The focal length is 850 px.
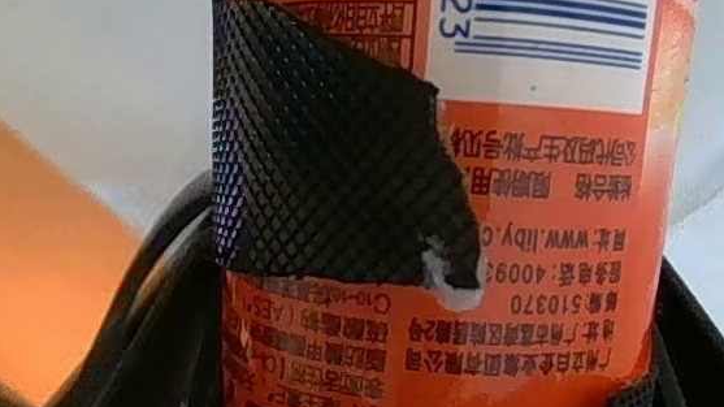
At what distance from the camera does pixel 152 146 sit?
0.561 metres

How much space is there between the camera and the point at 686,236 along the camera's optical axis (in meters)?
0.556

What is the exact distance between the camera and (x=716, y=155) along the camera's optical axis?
530 mm

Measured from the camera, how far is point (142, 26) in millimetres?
529

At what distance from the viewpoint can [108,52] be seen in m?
0.538

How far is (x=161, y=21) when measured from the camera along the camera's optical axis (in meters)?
0.528

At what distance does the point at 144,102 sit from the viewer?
550 mm

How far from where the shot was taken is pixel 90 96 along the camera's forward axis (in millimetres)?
551

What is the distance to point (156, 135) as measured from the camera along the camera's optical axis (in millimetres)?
558

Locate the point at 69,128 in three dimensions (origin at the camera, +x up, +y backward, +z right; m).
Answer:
(0.050, -0.560, -0.195)
